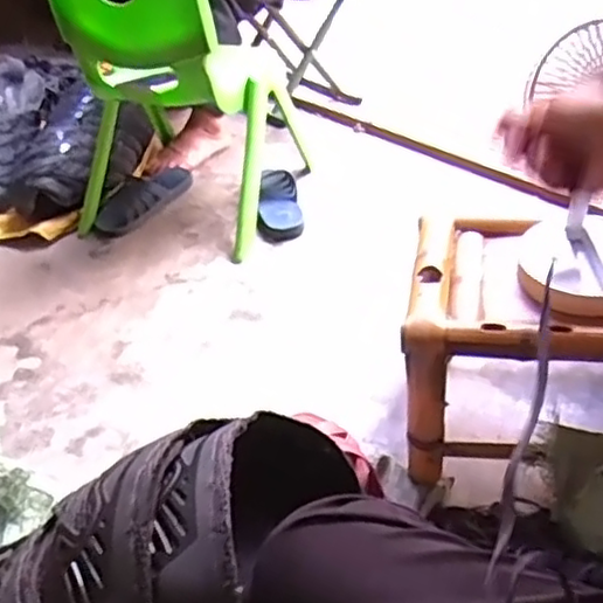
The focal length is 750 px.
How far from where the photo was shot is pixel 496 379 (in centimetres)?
109.9

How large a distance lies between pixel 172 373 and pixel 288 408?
0.215 m

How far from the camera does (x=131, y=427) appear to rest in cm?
113.0

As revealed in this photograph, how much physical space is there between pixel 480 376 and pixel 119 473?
768mm

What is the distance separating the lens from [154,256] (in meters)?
1.505

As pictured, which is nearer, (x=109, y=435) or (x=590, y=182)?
(x=590, y=182)

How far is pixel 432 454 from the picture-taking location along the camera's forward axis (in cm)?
94.3

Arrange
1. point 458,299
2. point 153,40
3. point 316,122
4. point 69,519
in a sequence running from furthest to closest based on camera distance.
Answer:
1. point 316,122
2. point 153,40
3. point 458,299
4. point 69,519

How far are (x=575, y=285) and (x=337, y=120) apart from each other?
1.075 meters

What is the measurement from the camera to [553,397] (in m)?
1.064

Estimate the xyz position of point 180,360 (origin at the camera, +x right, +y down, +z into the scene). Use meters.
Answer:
(-0.197, 0.097, 1.252)

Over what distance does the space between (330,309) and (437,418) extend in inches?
18.71

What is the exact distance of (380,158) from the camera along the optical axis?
176.2 cm

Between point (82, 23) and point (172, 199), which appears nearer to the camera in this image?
point (82, 23)

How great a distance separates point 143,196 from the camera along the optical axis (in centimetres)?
154.9

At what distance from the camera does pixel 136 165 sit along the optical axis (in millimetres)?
1741

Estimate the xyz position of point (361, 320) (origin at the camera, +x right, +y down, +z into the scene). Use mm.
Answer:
(103, 33, 1268)

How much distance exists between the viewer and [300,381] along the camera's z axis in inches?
46.46

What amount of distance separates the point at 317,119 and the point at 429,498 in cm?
105.9

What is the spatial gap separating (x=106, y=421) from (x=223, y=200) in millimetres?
629

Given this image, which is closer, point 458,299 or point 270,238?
point 458,299

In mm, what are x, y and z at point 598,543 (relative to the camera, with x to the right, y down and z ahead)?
(326, 266, 797)

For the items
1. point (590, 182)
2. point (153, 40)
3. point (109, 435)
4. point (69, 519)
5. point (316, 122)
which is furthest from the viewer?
point (316, 122)
